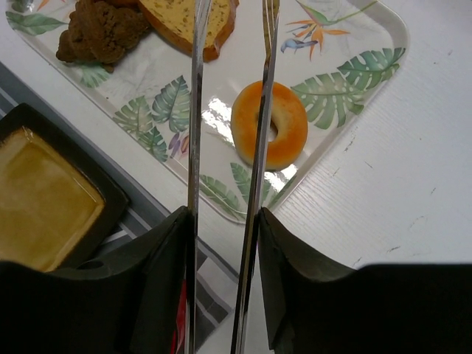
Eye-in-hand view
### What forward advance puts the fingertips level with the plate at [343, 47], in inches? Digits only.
10.2

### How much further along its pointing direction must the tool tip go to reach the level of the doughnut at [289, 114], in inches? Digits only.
6.4

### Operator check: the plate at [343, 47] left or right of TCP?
right

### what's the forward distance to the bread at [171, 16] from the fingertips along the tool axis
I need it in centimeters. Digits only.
26.8

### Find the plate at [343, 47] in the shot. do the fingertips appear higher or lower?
Lower

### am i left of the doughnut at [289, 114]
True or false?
True

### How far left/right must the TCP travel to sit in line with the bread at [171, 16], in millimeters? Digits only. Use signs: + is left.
+69

